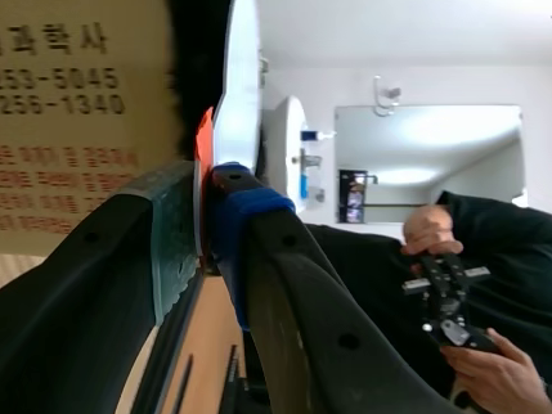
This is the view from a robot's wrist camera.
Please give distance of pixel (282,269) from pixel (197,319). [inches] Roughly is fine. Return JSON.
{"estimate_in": 20}
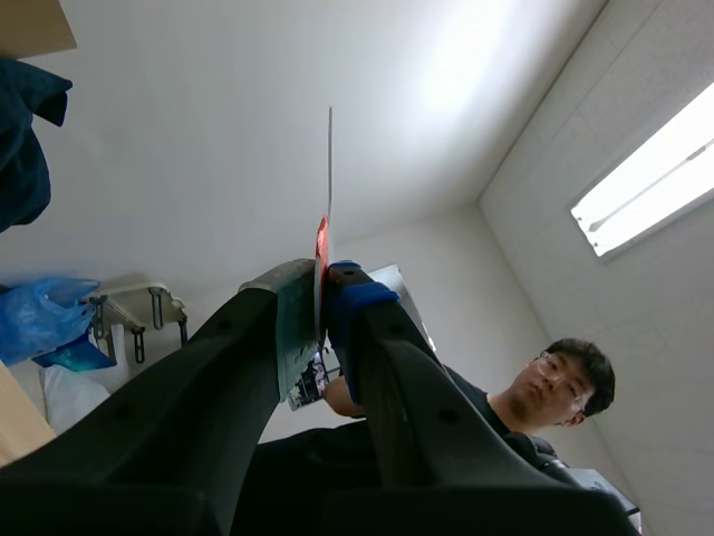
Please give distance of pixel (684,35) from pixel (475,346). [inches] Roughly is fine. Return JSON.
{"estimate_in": 65}
